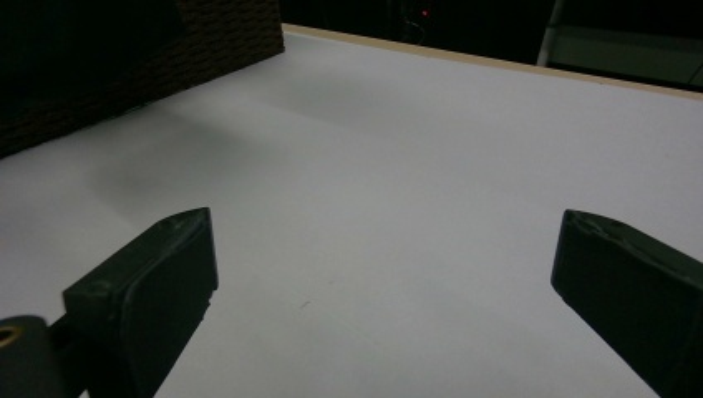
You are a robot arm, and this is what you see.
In this picture, how far from the camera is pixel 347,111? -> 361 mm
is pixel 456,319 nearer to camera compared to pixel 368,168 -> yes
What is the distance between the camera and pixel 96,120? -> 362 mm
What's the camera's distance to pixel 226,271? -> 210 mm
Tell me how far into the scene pixel 284,322 sits, measured from the camera. -> 183 mm
is the camera less than 29 mm away from pixel 644,277 -> no
Pixel 96,120 from pixel 347,111, distance? -> 254 mm
